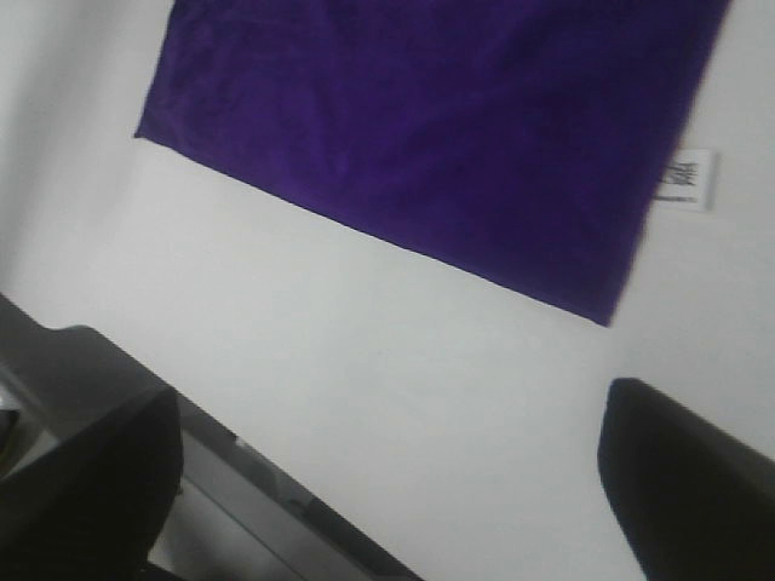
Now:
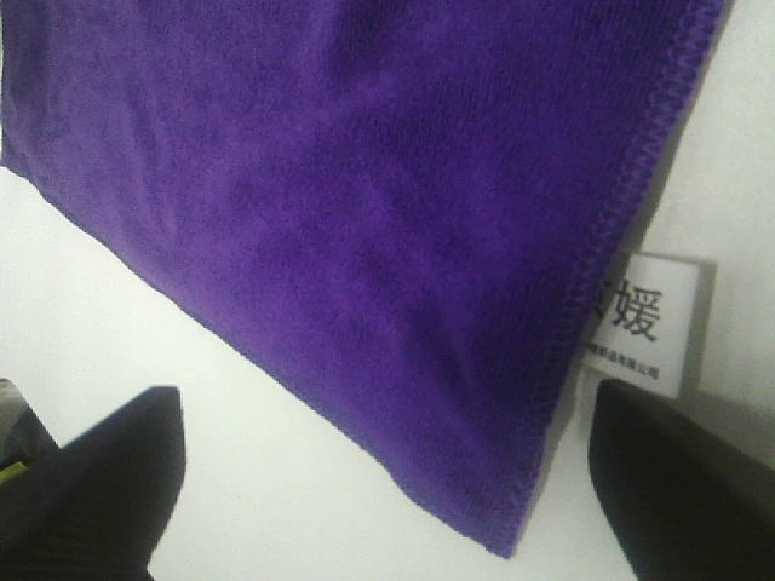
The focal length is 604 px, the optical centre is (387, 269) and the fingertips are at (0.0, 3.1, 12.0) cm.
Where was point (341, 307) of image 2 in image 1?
[492, 201]
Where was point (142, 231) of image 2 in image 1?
[311, 172]
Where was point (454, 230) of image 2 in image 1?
[581, 149]
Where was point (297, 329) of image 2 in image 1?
[453, 220]
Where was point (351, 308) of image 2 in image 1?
[501, 201]
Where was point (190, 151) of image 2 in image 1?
[371, 117]
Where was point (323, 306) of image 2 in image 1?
[477, 203]
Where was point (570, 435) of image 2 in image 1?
[647, 245]
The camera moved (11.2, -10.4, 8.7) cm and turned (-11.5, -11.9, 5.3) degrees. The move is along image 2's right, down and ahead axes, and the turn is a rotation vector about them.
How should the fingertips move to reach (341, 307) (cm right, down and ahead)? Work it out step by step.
Match in image 1: (492, 201)
Lens distortion: small
Without the rotation = (492, 201) rotated by (11.5, 11.9, -5.3) degrees = (623, 48)
Shift in x = 623 - 341 = 282 px
Pixels from centre = 623 - 387 = 236 px
Depth = (focal length × move right - pixels from centre × move ahead) / shift = (604 × 11.2 - 236 × 8.7) / 282 = (6764.8 - 2053.2) / 282 = 4711.6 / 282 = 16.7 cm
Right of the camera = (x - centre x) × depth / focal length = (341 - 387) × 16.7 / 604 = -1.3 cm
Down from the camera = (y - centre y) × depth / focal length = (307 - 269) × 16.7 / 604 = 1.1 cm
Offset = (right, down, depth) - fingertips = (-1.3, 1.1, 16.7) - (0.0, 3.1, 12.0) = (-1.3, -2.0, 4.7) cm
Is that point where the fingertips would close? no
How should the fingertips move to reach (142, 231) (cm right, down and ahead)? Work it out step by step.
Match in image 1: (311, 172)
Lens distortion: small
Without the rotation = (311, 172) rotated by (11.5, 11.9, -5.3) degrees = (422, 45)
Shift in x = 422 - 142 = 280 px
Pixels from centre = 422 - 387 = 35 px
Depth = (focal length × move right - pixels from centre × move ahead) / shift = (604 × 11.2 - 35 × 8.7) / 280 = (6764.8 - 304.5) / 280 = 6460.3 / 280 = 23.1 cm
Right of the camera = (x - centre x) × depth / focal length = (142 - 387) × 23.1 / 604 = -9.4 cm
Down from the camera = (y - centre y) × depth / focal length = (231 - 269) × 23.1 / 604 = -1.5 cm
Offset = (right, down, depth) - fingertips = (-9.4, -1.5, 23.1) - (0.0, 3.1, 12.0) = (-9.4, -4.6, 11.1) cm
Is that point where the fingertips would close? no
